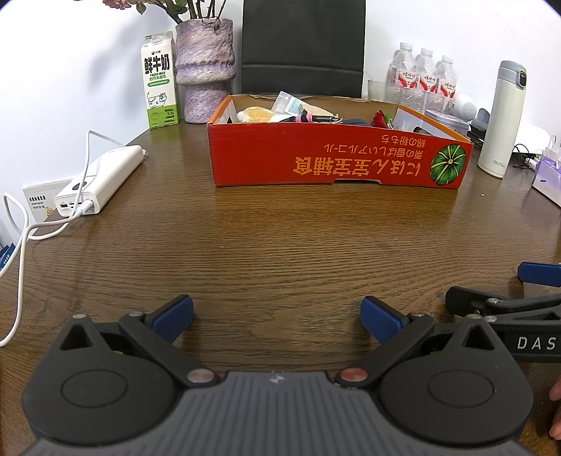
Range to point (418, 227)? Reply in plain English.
About 0.226 m.

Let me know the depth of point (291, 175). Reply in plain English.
Approximately 0.274 m.

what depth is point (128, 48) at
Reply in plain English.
The depth is 0.474 m.

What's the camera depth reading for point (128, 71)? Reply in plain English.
Somewhere near 0.512 m.

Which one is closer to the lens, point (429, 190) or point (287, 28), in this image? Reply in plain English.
Point (429, 190) sits closer.

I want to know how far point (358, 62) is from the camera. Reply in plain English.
It's roughly 0.436 m from the lens.

